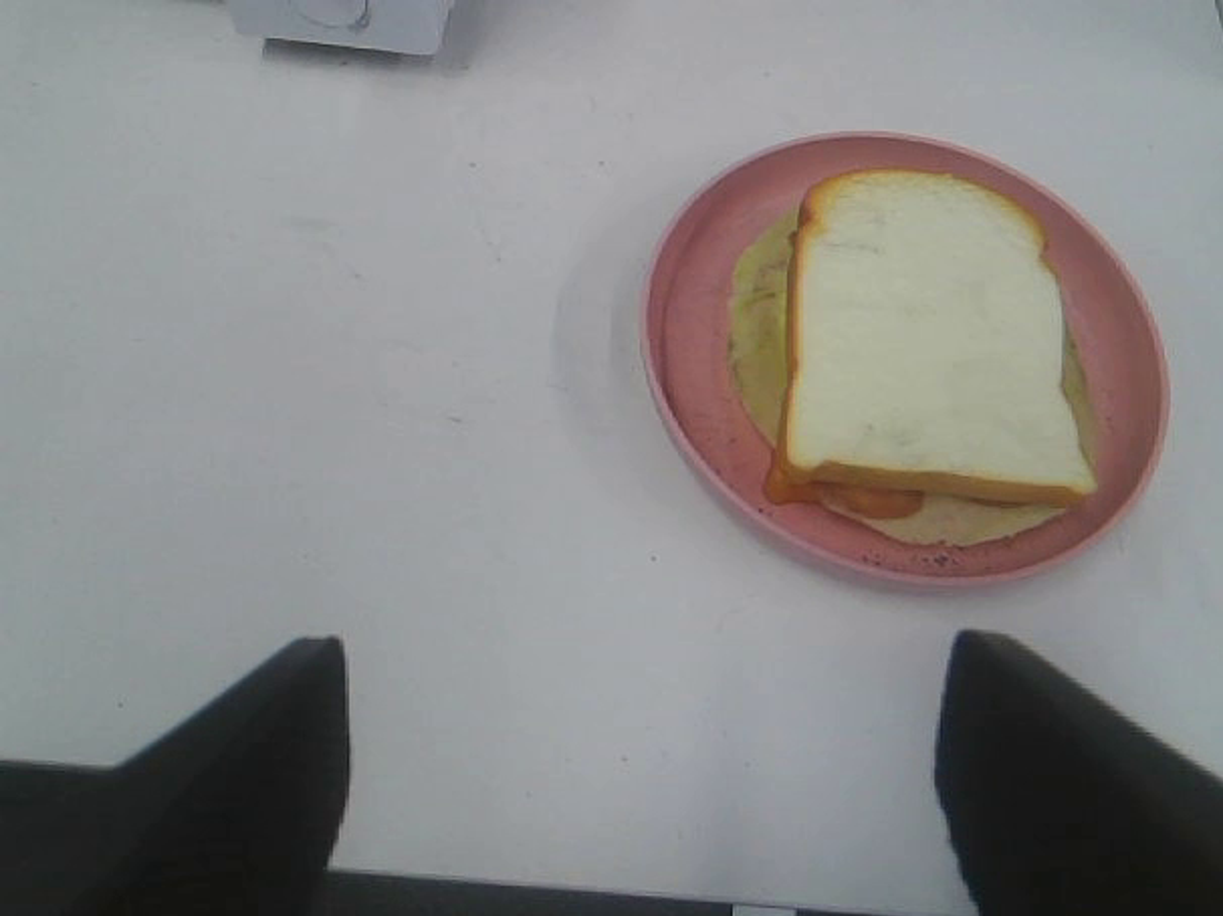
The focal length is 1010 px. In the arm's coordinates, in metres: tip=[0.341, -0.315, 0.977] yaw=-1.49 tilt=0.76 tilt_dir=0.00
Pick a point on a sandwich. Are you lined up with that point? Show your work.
Sandwich: pixel (929, 364)
Going straight down, the gripper lands at: (573, 808)
Offset right in the image ≈ 0.127 m
Offset up in the image ≈ 0.152 m
Image right, in the arm's axes = (cos(yaw), sin(yaw)) = (cos(-1.49), sin(-1.49)) = (0.081, -0.997)
Image up, in the arm's axes = (-sin(yaw), cos(yaw)) = (0.997, 0.081)
Move = offset right × image right + offset up × image up = 0.127 × (0.081, -0.997) + 0.152 × (0.997, 0.081) = (0.162, -0.114) m
Target = tip + move = (0.341, -0.315) + (0.162, -0.114) = (0.503, -0.429) m
Length of the move = √(0.162² + (-0.114)²) = 0.198 m
Lined up (within 0.02 m)? 0.198 ≥ 0.02, so no
